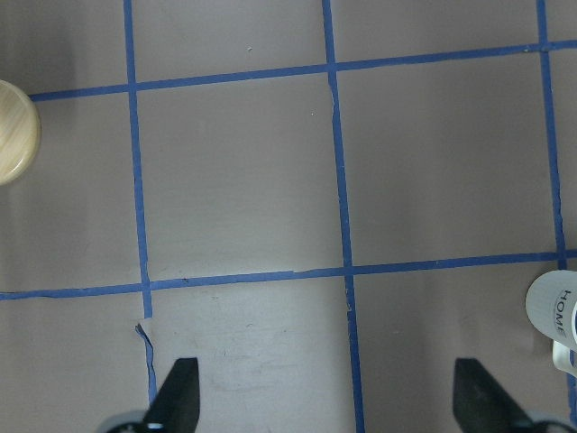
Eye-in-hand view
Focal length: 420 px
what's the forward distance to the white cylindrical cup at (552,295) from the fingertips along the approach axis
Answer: 10.1 inches.
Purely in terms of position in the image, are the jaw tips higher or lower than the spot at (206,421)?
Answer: Higher.
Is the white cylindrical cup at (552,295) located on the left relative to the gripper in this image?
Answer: Nope.
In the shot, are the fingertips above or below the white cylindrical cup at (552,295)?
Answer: Below.
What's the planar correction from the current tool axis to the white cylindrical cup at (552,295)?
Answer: 9.8 inches right, then 1.9 inches down.
